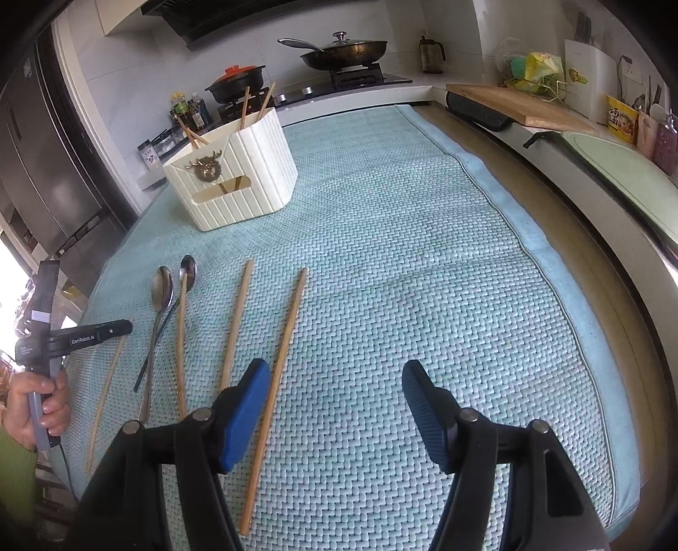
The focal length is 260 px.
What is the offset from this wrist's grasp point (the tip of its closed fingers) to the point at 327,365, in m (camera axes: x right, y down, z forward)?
(-0.007, 0.017, 0.058)

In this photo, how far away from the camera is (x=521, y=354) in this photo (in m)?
0.15

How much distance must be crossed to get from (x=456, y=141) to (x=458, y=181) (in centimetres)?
15.8

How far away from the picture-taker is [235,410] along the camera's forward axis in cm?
7.7

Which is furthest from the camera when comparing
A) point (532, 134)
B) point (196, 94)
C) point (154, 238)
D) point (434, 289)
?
point (196, 94)

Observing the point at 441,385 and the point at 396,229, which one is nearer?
the point at 441,385

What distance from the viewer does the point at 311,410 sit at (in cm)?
16.9

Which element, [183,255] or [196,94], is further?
[196,94]

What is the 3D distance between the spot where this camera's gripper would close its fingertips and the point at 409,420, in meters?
0.07

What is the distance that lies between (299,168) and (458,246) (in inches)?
12.38

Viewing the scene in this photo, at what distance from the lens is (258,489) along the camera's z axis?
136 mm

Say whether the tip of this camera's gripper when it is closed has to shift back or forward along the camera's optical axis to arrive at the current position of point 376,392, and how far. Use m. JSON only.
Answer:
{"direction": "forward", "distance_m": 0.037}

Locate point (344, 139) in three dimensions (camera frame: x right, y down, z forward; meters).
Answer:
(0.019, -0.312, 0.464)

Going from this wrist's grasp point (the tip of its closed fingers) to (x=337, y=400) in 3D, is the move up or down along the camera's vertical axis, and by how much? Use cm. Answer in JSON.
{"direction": "down", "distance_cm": 3.7}

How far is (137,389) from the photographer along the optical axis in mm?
208

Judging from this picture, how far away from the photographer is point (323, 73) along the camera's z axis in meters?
0.89

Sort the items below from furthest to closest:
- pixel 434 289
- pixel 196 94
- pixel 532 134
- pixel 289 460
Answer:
pixel 196 94
pixel 532 134
pixel 434 289
pixel 289 460

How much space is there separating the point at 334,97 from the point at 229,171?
491mm

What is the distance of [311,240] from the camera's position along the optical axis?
0.896ft

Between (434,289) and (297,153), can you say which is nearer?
(434,289)

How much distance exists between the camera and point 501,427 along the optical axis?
66 millimetres

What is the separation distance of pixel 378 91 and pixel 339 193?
48.3cm

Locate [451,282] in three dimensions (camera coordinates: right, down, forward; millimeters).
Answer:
(98, -9, 204)

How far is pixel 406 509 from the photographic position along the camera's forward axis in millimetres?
111

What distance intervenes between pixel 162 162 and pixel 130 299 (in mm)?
672

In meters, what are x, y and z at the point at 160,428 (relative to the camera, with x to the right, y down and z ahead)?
(-0.059, 0.046, 0.065)

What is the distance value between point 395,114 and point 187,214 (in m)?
0.53
